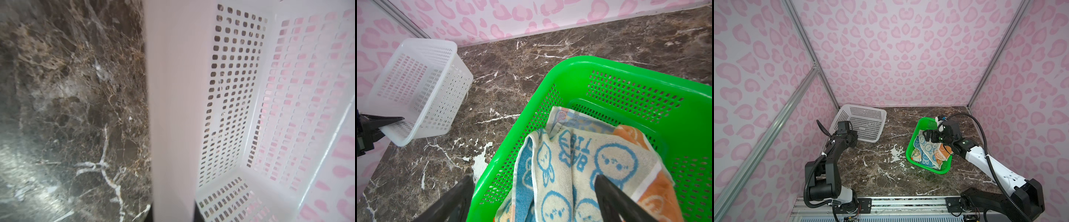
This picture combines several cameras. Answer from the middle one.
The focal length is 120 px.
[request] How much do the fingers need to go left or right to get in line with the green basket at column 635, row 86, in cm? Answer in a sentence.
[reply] Measured left/right from the fingertips, the green basket at column 635, row 86 sits 16.2 cm to the right.
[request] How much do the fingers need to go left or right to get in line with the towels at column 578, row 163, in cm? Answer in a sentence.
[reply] Measured left/right from the fingertips, the towels at column 578, row 163 sits 6.7 cm to the right.
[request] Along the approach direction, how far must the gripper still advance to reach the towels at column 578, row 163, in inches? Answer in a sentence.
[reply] In the pointing direction, the distance still to close between the jaws and the towels at column 578, row 163 is 2.7 in.
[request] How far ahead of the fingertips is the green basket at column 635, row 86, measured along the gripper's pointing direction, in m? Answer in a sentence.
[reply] Counting only the direction the gripper points, the green basket at column 635, row 86 is ahead of the jaw tips by 0.126 m.
